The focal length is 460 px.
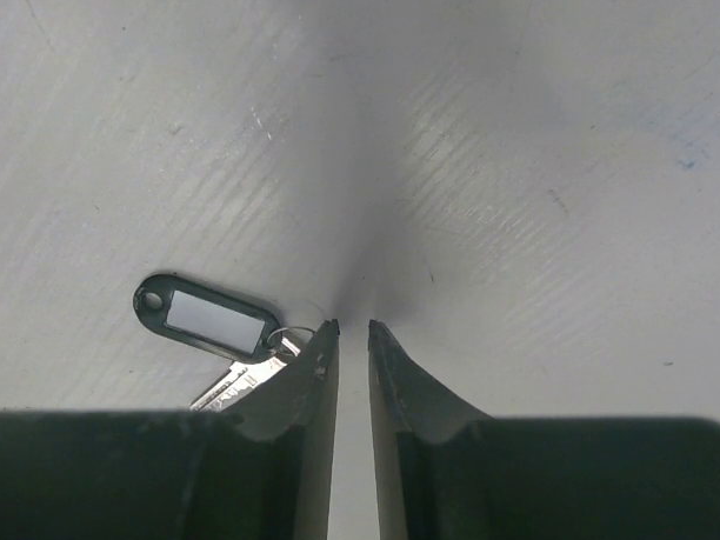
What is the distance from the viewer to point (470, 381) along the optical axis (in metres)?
0.169

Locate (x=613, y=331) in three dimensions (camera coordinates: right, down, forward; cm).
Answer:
(8.9, 2.1, 16.0)

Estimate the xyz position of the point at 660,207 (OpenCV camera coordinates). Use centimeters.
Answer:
(9.0, -1.9, 13.7)

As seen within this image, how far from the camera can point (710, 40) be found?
0.116 metres

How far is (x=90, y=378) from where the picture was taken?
0.162 m

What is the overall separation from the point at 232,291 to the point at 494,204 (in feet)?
0.279

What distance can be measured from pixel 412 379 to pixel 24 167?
11.9 cm

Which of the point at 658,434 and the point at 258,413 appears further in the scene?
the point at 258,413

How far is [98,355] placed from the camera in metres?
0.157

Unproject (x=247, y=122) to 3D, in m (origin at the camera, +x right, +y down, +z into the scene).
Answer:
(-0.030, -0.039, 0.121)

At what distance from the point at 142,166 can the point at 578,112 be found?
119mm

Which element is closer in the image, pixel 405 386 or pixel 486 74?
pixel 405 386

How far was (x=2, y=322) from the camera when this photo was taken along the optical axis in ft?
0.489

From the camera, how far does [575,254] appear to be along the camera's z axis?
0.144 m

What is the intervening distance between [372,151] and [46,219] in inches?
3.80

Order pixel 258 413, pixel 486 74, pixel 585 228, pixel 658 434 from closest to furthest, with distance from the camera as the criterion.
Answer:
pixel 658 434 < pixel 258 413 < pixel 486 74 < pixel 585 228

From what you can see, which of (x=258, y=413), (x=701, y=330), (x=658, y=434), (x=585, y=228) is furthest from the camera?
(x=701, y=330)

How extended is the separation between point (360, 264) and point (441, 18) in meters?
0.070

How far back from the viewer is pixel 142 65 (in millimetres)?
113

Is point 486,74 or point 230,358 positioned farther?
point 230,358

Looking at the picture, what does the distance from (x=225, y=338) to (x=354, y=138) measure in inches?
3.12

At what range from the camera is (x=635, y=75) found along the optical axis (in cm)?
11.9

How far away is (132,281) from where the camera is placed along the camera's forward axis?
0.470 ft
